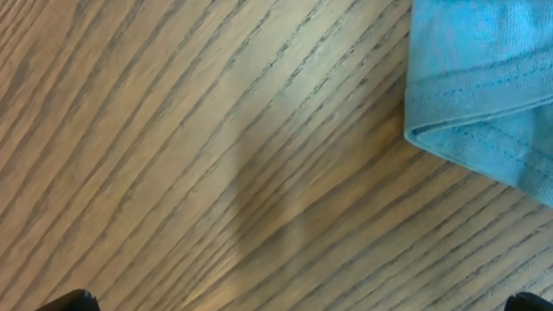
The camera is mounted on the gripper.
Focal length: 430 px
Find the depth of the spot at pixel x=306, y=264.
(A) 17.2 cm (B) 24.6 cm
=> A
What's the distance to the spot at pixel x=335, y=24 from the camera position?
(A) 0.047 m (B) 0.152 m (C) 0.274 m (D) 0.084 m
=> B
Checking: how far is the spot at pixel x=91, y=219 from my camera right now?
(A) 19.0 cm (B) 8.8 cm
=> A
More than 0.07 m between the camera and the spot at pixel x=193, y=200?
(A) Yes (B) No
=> A
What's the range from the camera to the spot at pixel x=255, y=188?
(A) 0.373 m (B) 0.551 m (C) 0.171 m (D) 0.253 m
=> C
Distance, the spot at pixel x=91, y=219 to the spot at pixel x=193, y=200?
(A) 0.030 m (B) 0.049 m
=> B
